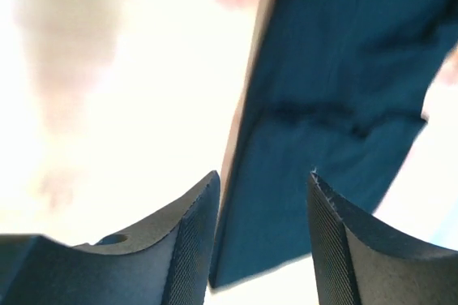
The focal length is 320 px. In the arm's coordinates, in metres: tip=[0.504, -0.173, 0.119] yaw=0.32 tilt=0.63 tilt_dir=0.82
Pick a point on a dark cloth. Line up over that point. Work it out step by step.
Dark cloth: at (371, 10)
Where the gripper would land: (185, 96)
Offset right in the picture ≈ 0.169 m
Offset up in the picture ≈ 0.041 m
Picture right, in the arm's axes = (cos(yaw), sin(yaw)) = (cos(0.32), sin(0.32)) = (0.949, 0.315)
Picture up, in the arm's axes = (-sin(yaw), cos(yaw)) = (-0.315, 0.949)
Move = offset right · picture right + offset up · picture up = 0.169 · (0.949, 0.315) + 0.041 · (-0.315, 0.949) = (0.147, 0.092) m
New position = tip + move = (0.504, -0.173) + (0.147, 0.092) = (0.651, -0.081) m
Length of the move = √(0.147² + 0.092²) = 0.173 m
Already lined up (within 0.02 m)? 0.173 ≥ 0.02, so no
